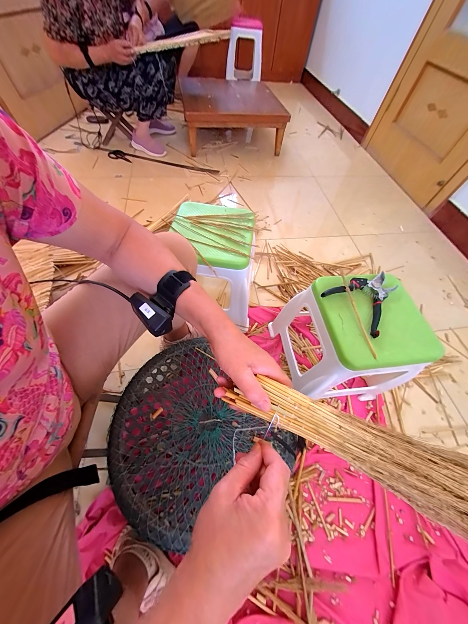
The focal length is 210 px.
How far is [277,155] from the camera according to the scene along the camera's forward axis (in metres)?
1.58

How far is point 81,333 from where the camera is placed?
0.38 meters

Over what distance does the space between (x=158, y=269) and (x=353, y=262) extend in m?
1.02

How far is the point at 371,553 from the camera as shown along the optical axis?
514 mm

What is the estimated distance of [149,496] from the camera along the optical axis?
1.205ft

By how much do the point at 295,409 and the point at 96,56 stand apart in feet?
6.00

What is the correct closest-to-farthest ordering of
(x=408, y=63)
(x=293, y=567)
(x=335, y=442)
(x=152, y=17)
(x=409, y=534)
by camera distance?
1. (x=335, y=442)
2. (x=293, y=567)
3. (x=409, y=534)
4. (x=408, y=63)
5. (x=152, y=17)

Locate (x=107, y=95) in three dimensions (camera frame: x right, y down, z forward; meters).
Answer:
(-0.715, -1.219, 1.187)

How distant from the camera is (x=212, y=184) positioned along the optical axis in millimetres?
1319

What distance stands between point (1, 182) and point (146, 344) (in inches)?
24.94

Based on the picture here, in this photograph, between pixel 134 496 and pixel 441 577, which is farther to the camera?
pixel 441 577

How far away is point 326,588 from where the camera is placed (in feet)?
1.54

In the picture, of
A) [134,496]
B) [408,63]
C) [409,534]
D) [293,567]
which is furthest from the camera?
[408,63]

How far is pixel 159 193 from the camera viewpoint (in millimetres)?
1303

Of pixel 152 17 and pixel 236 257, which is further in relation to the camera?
pixel 152 17

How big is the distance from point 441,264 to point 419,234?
23.4 cm

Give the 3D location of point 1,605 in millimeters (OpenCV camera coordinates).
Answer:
(-239, 301, 216)

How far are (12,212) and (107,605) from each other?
333mm

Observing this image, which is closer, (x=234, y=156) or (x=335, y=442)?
(x=335, y=442)

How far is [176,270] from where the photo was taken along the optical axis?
0.30 m

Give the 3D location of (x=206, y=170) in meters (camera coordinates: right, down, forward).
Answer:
(-0.182, -0.943, 1.403)

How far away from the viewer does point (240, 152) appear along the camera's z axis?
1524 millimetres

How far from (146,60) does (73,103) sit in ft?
2.48
